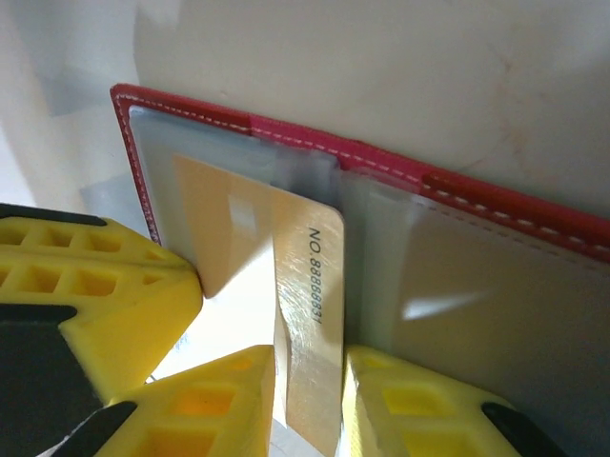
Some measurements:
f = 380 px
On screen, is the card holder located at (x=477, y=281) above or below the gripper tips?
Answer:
Above
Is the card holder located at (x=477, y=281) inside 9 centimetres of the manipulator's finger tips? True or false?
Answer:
True
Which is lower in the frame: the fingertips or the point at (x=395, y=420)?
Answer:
The point at (x=395, y=420)
